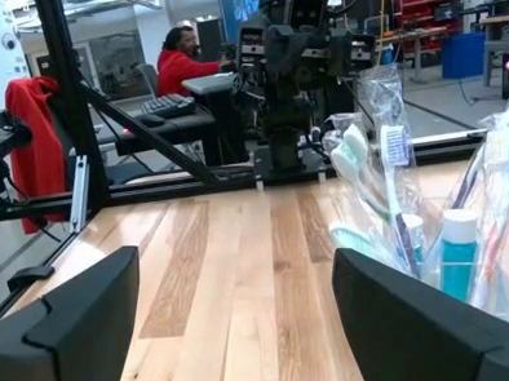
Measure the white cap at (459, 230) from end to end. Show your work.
Physical size ≈ 2.5 cm
Edges: (459, 209), (459, 243)
Size in the image = 243 - 209 = 34 px
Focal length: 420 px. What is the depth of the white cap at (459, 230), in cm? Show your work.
Depth = focal length · physical size / size in the image = 420 · 2.5 / 34 = 30.9 cm
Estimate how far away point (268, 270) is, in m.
0.48
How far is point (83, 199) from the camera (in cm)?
75.5
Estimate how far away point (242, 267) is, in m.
0.50
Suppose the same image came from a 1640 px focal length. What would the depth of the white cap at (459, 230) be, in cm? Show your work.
Depth = focal length · physical size / size in the image = 1640 · 2.5 / 34 = 120.6 cm
